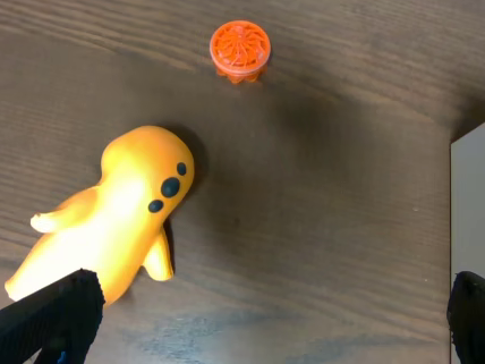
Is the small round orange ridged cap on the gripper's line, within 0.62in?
nope
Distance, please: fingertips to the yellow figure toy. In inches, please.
6.4in
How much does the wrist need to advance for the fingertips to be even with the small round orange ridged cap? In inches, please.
10.1in
